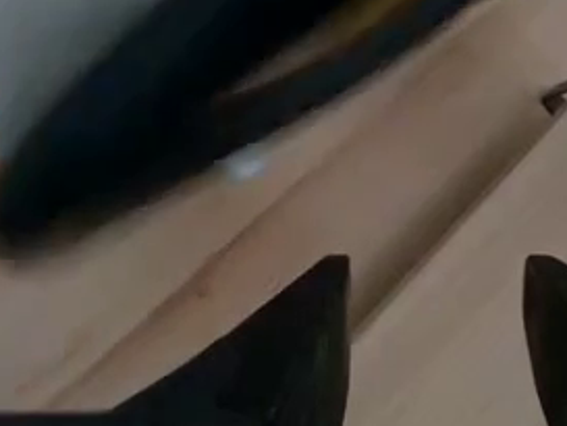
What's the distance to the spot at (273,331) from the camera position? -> I'd say 0.079 metres.
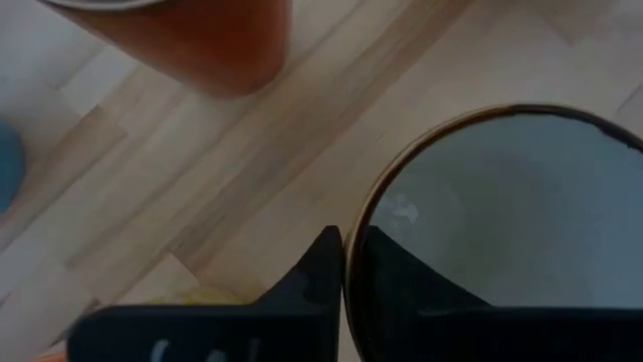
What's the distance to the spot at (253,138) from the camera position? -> I'd say 0.197 metres.
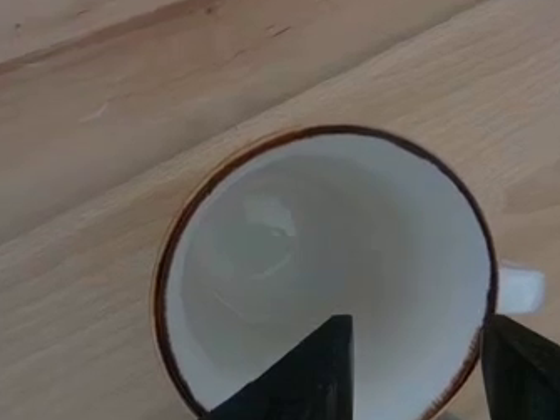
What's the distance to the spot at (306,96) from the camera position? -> I'd say 0.263 metres.
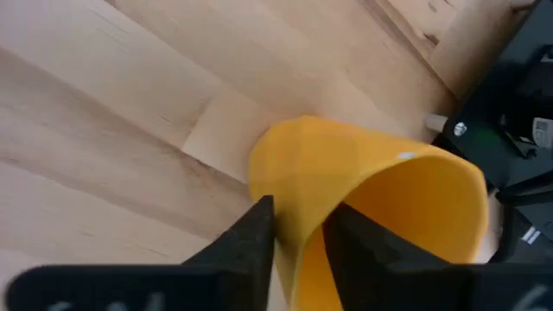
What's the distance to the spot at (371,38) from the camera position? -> I'd say 0.166 metres.
